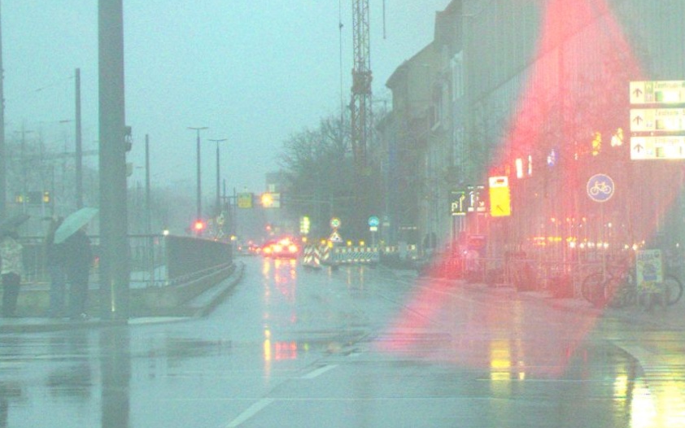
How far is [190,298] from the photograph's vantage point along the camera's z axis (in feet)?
173

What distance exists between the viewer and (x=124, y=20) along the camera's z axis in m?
45.8

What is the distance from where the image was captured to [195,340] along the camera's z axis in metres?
53.1

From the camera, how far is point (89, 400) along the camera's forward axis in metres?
44.5

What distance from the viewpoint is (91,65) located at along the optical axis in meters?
40.2

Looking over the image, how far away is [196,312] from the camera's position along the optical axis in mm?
49953

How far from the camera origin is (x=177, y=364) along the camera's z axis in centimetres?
5289

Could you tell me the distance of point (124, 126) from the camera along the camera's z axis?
150 feet

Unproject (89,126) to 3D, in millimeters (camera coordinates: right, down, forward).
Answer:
(-3596, -1232, 39891)

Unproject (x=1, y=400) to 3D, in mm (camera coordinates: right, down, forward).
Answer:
(-4835, 2630, 39660)

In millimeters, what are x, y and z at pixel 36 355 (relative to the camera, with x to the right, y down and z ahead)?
(-4341, 2007, 39720)

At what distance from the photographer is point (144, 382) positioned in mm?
45801
